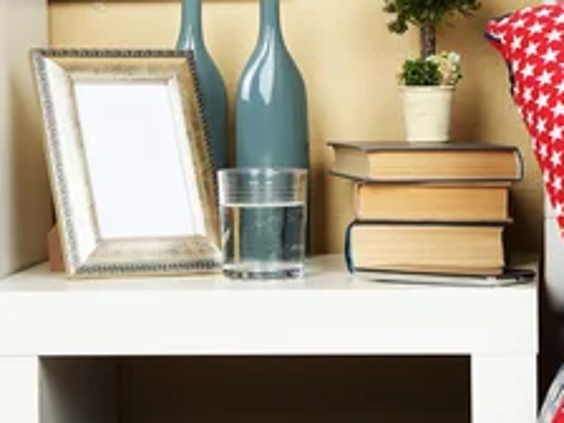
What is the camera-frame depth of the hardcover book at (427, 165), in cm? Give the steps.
Edge pixels: (330, 161), (522, 161)
Actual size across the view: about 21.1 cm
Size in pixels = 522 - 330 = 192 px
Focal length: about 1600 px
Distance from the camera = focal length * actual size / size in pixels = 1600 * 21.1 / 192 = 175.8 cm
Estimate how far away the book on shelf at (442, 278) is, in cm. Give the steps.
Edge pixels: (350, 273), (536, 273)
Actual size across the view: about 19.9 cm
Size in pixels = 536 - 350 = 186 px
Distance from the camera = focal length * actual size / size in pixels = 1600 * 19.9 / 186 = 171.2 cm
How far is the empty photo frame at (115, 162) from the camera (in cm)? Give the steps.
Edge pixels: (120, 50), (120, 275)
Actual size across the view: about 25.7 cm
Size in pixels = 275 - 50 = 225 px
Distance from the camera = focal length * actual size / size in pixels = 1600 * 25.7 / 225 = 182.8 cm
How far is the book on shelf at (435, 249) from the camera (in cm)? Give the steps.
Edge pixels: (345, 249), (505, 252)
Actual size across the view: about 17.4 cm
Size in pixels = sqrt((505 - 345)^2 + (252 - 249)^2) = 160 px
Distance from the camera = focal length * actual size / size in pixels = 1600 * 17.4 / 160 = 174.0 cm
